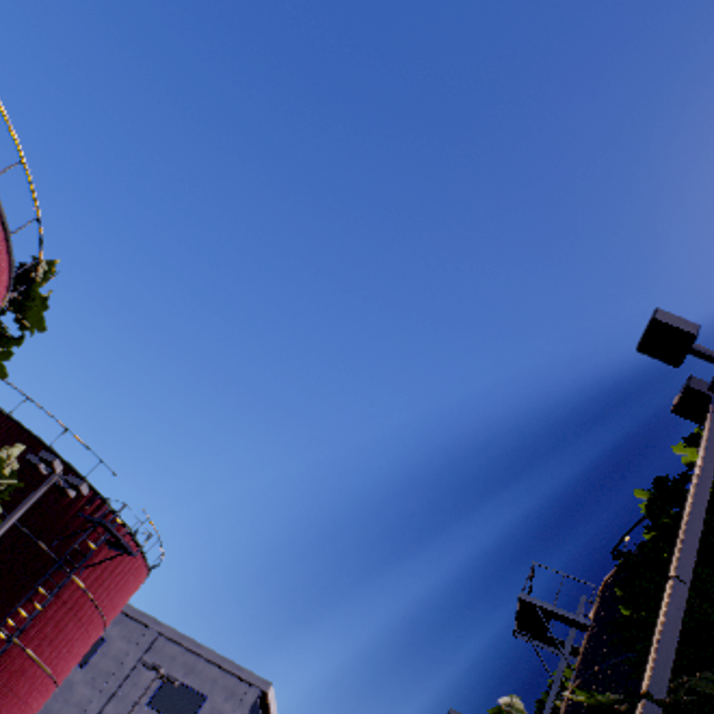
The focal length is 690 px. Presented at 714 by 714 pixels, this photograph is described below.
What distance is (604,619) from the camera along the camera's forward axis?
52.8 feet

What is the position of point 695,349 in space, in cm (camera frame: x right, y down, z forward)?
(470, -9, 891)

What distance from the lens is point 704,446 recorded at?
7825 mm

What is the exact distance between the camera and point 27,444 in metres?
32.0

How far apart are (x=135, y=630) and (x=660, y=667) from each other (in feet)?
206

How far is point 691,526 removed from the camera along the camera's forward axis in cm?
712

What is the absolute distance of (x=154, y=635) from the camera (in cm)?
6107

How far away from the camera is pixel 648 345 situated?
9.24m

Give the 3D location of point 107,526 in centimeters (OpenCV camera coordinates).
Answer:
(-1046, 745, 3223)

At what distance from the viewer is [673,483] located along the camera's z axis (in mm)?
9393

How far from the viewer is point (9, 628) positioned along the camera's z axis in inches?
1212

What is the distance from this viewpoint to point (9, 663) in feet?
102

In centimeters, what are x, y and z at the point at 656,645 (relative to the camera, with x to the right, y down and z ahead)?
(293, 280, 631)
